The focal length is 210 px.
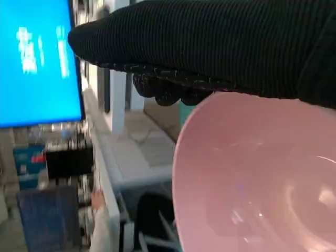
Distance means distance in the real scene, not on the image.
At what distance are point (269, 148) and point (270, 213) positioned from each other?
0.05 m

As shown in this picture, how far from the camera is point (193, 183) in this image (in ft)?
0.52

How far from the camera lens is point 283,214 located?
5.84 inches

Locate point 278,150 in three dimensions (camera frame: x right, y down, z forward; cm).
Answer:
(7.5, 1.7, 14.1)

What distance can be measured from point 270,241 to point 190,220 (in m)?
0.06

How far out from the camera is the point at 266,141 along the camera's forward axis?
14.2 cm

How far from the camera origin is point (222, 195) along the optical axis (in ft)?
0.53

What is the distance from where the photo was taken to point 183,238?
15.6cm

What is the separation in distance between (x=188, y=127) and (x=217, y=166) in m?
0.04

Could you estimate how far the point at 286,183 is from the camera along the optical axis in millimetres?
147

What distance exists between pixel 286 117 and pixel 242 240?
0.311 feet

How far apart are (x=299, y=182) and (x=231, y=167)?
1.74 inches

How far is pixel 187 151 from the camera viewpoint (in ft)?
0.50

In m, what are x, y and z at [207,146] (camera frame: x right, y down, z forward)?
(0.029, 0.016, 0.152)

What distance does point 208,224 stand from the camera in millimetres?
157

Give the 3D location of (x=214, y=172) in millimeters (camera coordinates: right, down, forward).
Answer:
(35, 35, 159)

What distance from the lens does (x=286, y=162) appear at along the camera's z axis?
142mm
